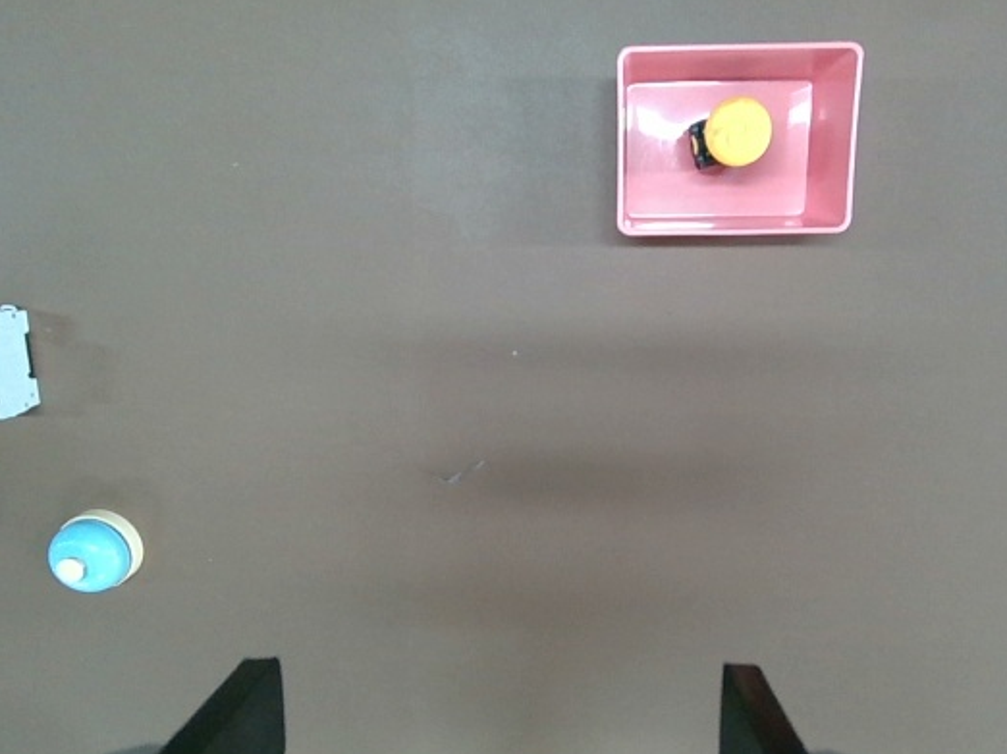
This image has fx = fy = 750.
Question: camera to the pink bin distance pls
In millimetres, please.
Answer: around 517 millimetres

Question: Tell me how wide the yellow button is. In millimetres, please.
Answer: around 39 millimetres

